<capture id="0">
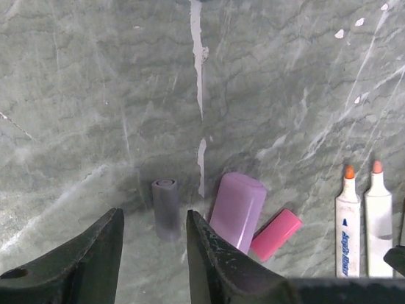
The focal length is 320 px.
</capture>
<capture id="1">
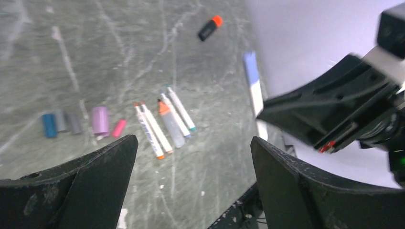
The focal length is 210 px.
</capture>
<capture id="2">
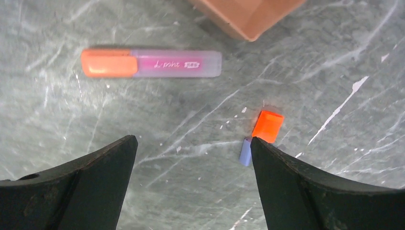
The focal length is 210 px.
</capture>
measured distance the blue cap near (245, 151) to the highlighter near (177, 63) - 13 centimeters
